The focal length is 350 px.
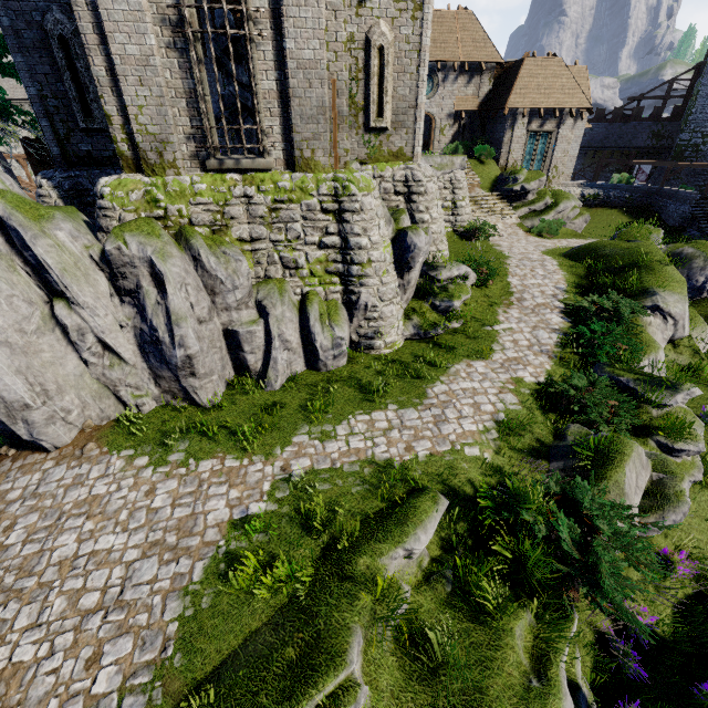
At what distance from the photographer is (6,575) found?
20.6 ft

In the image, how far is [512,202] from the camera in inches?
977

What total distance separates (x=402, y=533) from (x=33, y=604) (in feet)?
20.2

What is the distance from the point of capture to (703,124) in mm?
39125

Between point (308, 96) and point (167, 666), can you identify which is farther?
point (308, 96)

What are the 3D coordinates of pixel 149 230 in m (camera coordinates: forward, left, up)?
(8.51, 4.91, 2.96)

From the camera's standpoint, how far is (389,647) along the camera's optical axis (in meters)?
4.46

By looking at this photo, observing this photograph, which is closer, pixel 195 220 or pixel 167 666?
pixel 167 666

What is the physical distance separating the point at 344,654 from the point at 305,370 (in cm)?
705

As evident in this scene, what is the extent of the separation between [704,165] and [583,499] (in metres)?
52.2

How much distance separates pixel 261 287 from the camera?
33.2 ft

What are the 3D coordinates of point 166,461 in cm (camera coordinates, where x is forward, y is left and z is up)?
(788, 417, -240)

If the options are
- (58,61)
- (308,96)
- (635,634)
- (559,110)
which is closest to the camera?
(635,634)

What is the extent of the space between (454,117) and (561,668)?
3358cm

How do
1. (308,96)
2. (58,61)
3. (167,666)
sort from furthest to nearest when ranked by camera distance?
(58,61)
(308,96)
(167,666)

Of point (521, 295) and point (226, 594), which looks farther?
point (521, 295)

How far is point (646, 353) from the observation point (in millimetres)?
11336

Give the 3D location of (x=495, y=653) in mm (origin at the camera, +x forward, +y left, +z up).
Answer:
(4762, -1897, -4025)

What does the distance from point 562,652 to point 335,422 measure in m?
5.69

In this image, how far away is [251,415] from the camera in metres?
9.02

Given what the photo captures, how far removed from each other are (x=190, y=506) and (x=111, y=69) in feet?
32.5

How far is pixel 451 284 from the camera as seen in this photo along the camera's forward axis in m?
12.9

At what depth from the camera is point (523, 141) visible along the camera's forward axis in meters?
27.5
